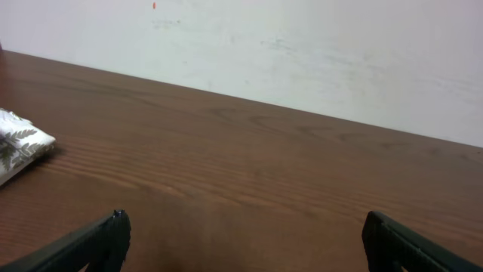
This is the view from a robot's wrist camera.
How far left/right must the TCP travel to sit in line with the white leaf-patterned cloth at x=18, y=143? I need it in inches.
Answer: left by 9.8in
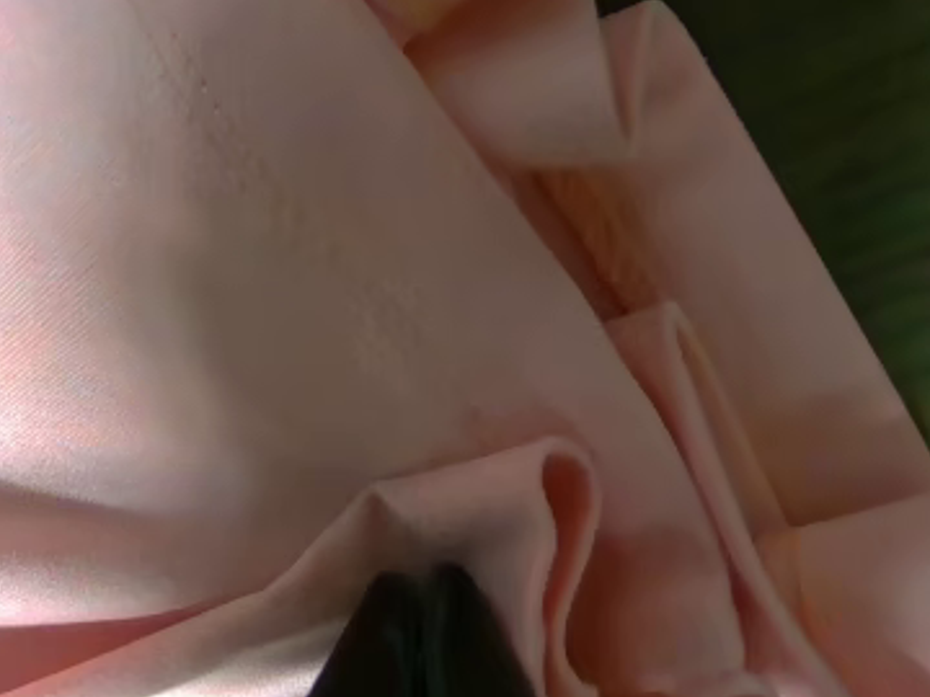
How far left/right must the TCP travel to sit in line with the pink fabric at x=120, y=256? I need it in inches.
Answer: left by 1.3in
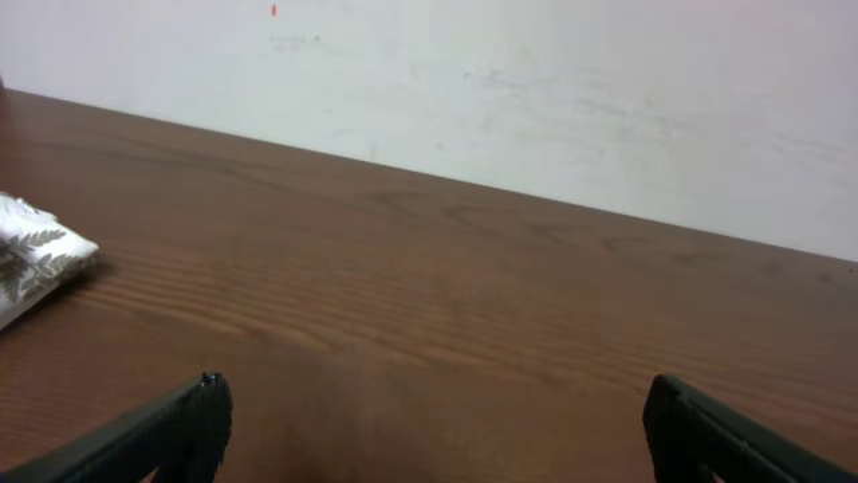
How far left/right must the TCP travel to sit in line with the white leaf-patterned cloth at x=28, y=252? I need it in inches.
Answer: left by 9.9in
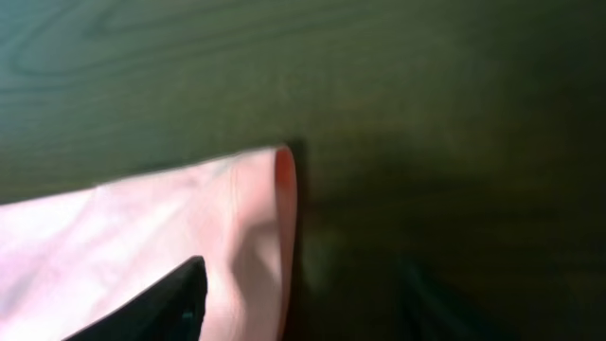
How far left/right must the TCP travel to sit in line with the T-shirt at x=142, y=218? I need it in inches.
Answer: left by 2.7in
